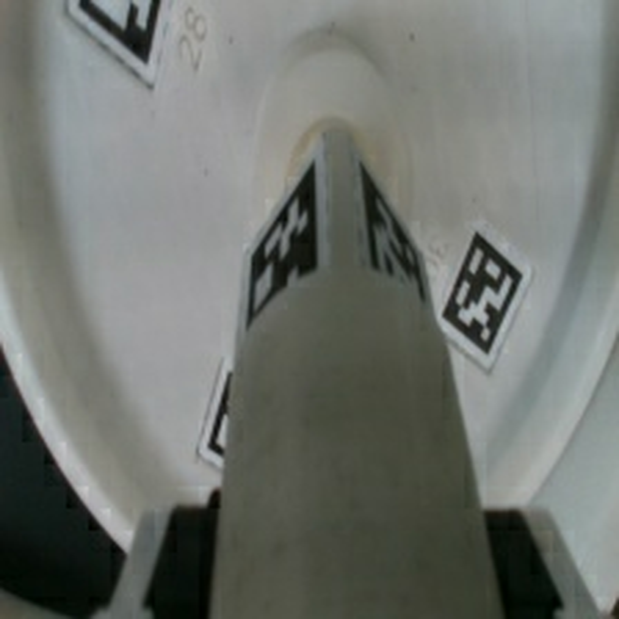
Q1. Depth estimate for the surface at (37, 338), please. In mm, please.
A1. 142

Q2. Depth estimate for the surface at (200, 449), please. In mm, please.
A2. 160

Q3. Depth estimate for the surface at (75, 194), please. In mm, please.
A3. 137

